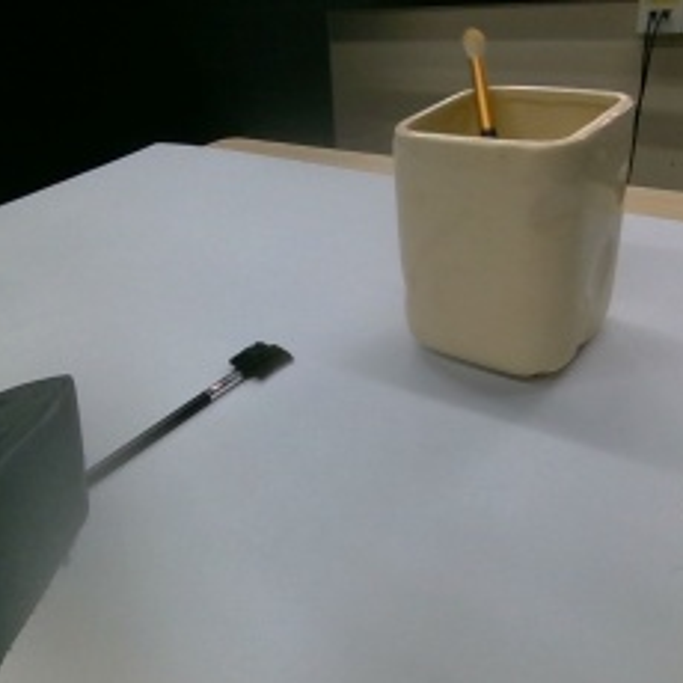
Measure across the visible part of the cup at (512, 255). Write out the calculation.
True size ≈ 13.6 cm
Endpoints: (512, 87), (512, 372)
Size in the image = 372 − 87 = 285 px
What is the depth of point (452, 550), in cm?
22.4
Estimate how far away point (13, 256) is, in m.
0.499
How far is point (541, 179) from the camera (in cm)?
23.7
